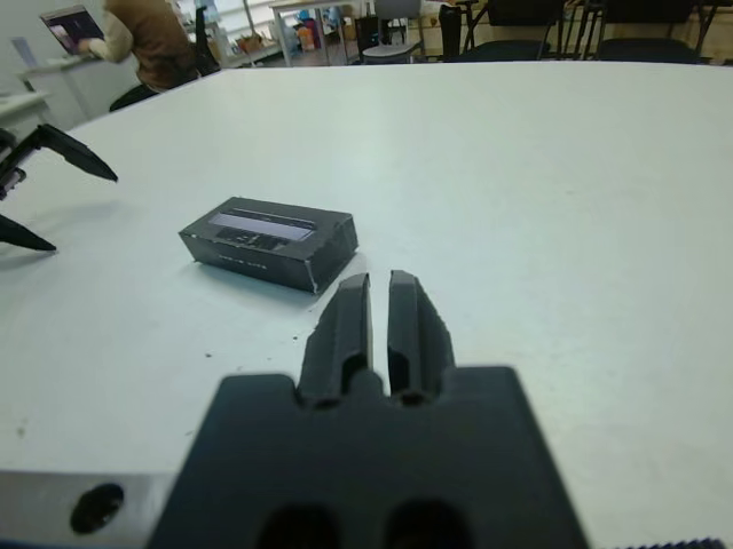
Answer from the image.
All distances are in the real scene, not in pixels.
Any idea how far the spot at <711, 379> is from the spot at <75, 462>? Reply in plain English.
Straight-line distance, the spot at <711, 379> to the spot at <75, 462>: 26.5 cm.

What's the range from the camera to the spot at <604, 40>? Reply in plain English.
The spot at <604, 40> appears at a camera distance of 162.1 cm.

Looking at this photo, what's the depth of the spot at <75, 462>? Reply in plain English.
The spot at <75, 462> lies at roughly 14.3 cm from the camera.

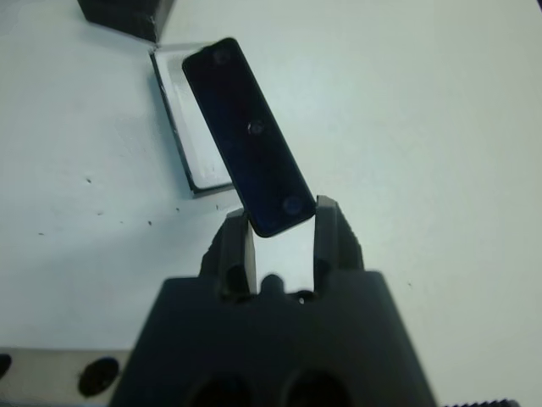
Any idea how far the spot at <263, 166> is from the spot at <449, 344>? Reply in plain English.
Straight-line distance, the spot at <263, 166> to the spot at <449, 344>: 27.3 cm.

What's the range from the camera to the spot at <335, 169>? Reply in plain English.
The spot at <335, 169> appears at a camera distance of 22.8 cm.

Looking at this photo, what's the depth of the spot at <125, 138>? Reply in plain English.
The spot at <125, 138> lies at roughly 18.0 cm from the camera.

